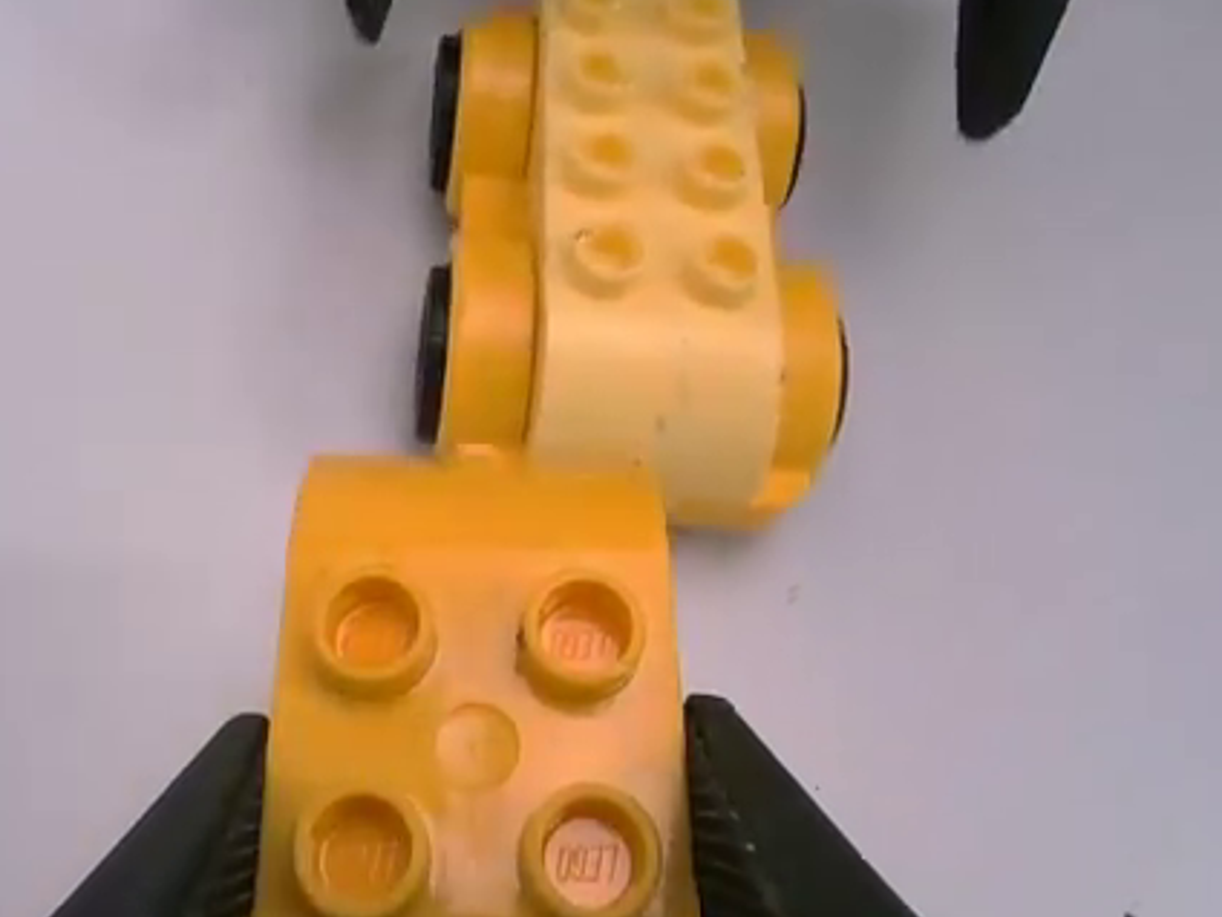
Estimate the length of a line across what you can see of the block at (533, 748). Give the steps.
True span ≈ 3.2 cm
Opposite edges: (269, 748), (681, 748)
Apparent span = 681 - 269 = 412 px
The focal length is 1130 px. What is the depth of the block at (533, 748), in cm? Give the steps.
Depth = focal length · true span / apparent span = 1130 · 3.2 / 412 = 8.8 cm
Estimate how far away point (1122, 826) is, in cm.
16.0
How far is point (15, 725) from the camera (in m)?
0.150
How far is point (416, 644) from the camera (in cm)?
8.7
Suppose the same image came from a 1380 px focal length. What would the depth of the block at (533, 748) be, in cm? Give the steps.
Depth = focal length · true span / apparent span = 1380 · 3.2 / 412 = 10.7 cm
